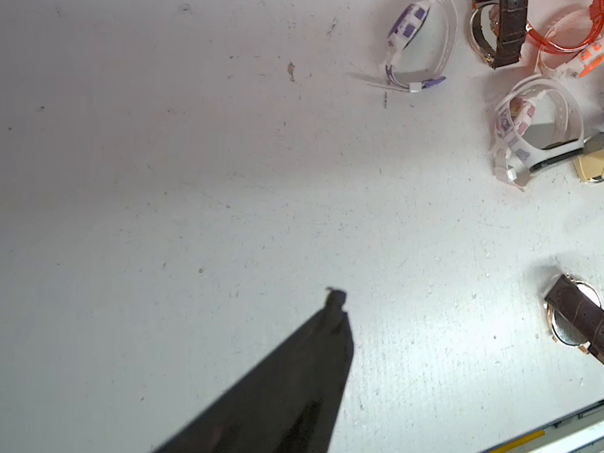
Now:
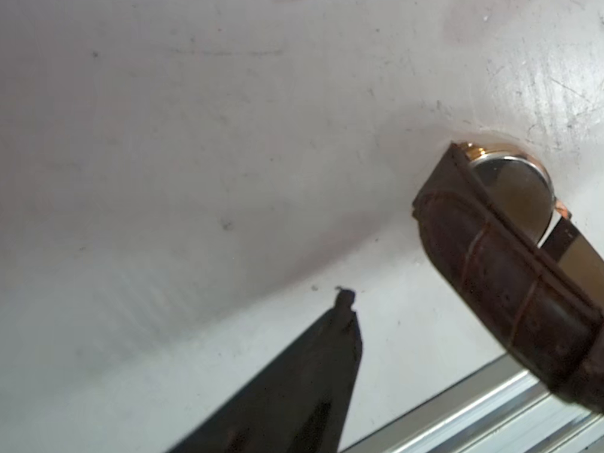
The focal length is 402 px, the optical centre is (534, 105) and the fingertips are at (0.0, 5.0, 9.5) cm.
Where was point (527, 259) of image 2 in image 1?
[600, 313]
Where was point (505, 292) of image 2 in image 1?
[590, 323]
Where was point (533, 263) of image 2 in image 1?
[602, 314]
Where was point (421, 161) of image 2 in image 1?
[546, 282]
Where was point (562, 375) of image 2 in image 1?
out of view
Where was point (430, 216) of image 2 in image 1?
[559, 295]
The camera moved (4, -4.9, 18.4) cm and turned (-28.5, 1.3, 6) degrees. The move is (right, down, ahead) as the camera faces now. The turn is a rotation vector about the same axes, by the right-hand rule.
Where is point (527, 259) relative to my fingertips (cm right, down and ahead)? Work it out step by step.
Match in image 1: (600, 313)
Lens distortion: small, but non-square pixels can throw off triangulation
Estimated depth: about 8.9 cm
Right of the camera: about -0.2 cm
Down from the camera: about 3.2 cm
From the fingertips = (right, down, depth) - fingertips = (-0.2, 3.2, 8.9) - (0.0, 5.0, 9.5) = (-0.2, -1.8, -0.6) cm
Would closing now pinch that exact spot? no
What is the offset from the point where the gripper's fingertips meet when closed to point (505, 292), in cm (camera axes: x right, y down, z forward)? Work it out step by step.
Match in image 1: (590, 323)
Lens distortion: small, but non-square pixels can throw off triangulation
Estimated depth: about 8.7 cm
Right of the camera: about -0.6 cm
Down from the camera: about 3.8 cm
From the fingertips = (right, down, depth) - fingertips = (-0.6, 3.8, 8.7) - (0.0, 5.0, 9.5) = (-0.6, -1.2, -0.8) cm
Would closing now pinch that exact spot? maybe
